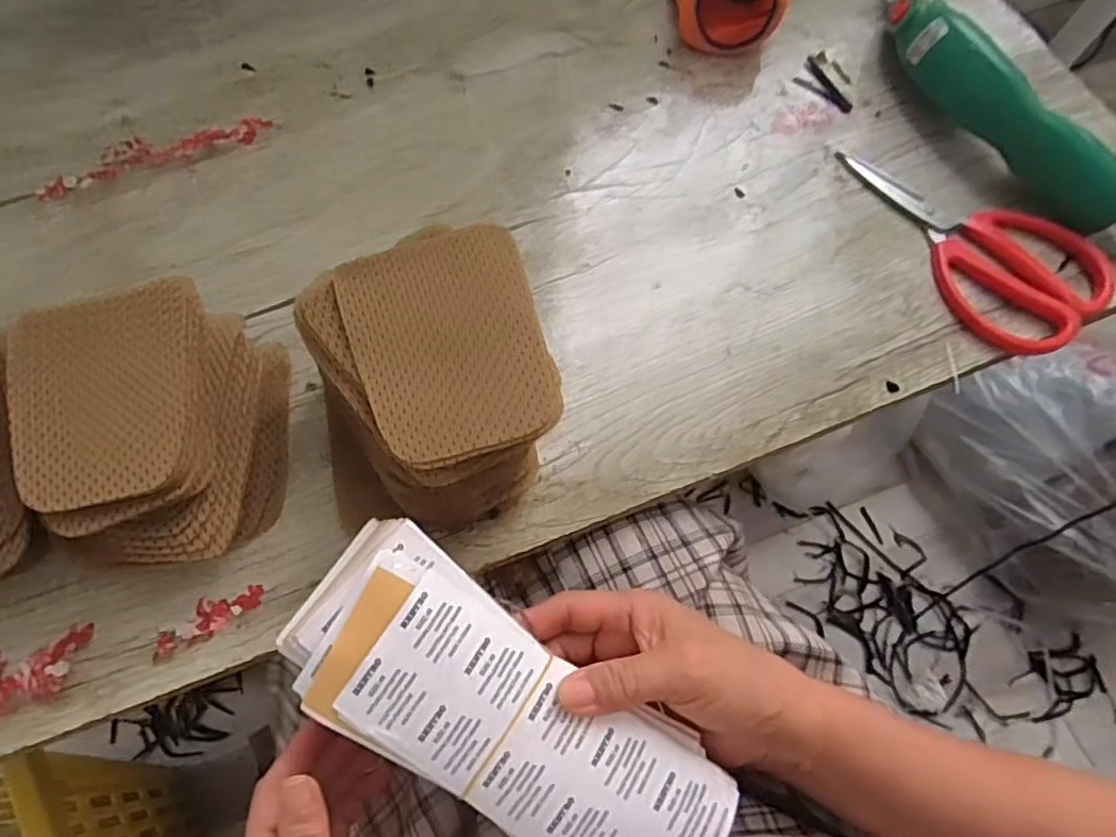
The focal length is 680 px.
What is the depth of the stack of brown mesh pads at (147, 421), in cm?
38.1
